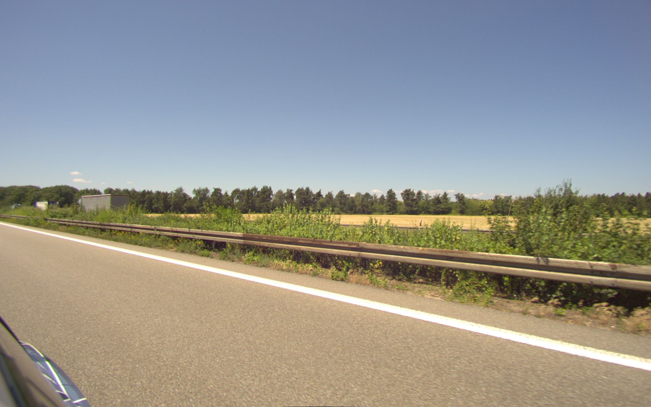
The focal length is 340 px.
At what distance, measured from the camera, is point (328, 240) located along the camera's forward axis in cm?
740

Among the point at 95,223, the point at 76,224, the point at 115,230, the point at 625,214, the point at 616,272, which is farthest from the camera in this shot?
the point at 76,224

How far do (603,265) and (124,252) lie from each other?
40.2 ft

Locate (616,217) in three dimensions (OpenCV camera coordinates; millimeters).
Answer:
(4745, 233, 5424)

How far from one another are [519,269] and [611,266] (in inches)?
41.5

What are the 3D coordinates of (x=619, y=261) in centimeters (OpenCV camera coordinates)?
(403, 77, 457)

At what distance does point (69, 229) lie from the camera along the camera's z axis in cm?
2133

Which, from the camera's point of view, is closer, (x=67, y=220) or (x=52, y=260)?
(x=52, y=260)

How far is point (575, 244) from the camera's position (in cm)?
517

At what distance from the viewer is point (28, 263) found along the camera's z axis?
29.7 feet

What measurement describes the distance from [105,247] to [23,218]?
94.4ft

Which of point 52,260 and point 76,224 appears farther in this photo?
point 76,224

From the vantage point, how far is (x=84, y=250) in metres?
12.0

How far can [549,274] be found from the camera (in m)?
4.80

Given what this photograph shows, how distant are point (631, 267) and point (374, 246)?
12.3 feet

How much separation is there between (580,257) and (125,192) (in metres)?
55.4

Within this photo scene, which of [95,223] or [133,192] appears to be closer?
[95,223]

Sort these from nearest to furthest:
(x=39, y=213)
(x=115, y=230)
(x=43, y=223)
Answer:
(x=115, y=230)
(x=43, y=223)
(x=39, y=213)

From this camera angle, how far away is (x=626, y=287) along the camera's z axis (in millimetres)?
4328

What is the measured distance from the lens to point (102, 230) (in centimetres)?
1845

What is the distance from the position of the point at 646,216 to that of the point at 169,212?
627 inches

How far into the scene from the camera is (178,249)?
460 inches

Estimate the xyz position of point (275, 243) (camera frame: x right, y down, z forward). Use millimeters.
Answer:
(-1155, 1012, 8642)
